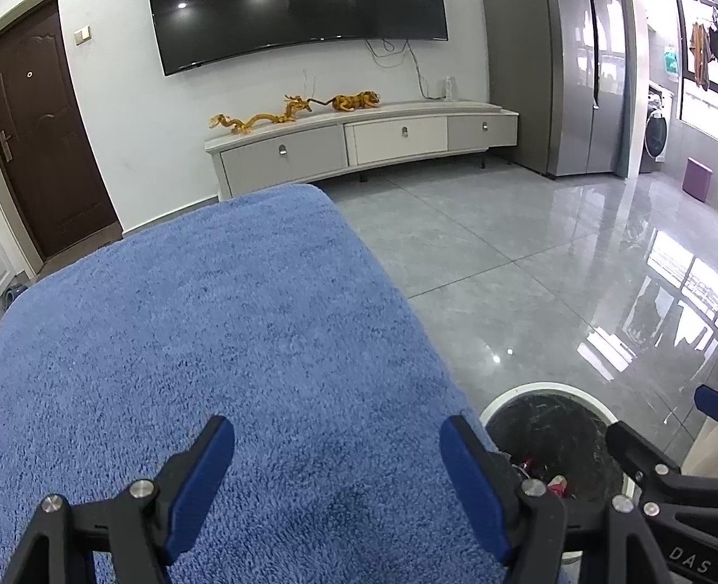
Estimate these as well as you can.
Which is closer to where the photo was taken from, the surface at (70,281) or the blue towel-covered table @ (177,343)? The blue towel-covered table @ (177,343), it seems.
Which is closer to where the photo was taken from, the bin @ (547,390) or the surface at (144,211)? The bin @ (547,390), it seems.
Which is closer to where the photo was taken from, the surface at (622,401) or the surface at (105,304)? The surface at (105,304), it seems.
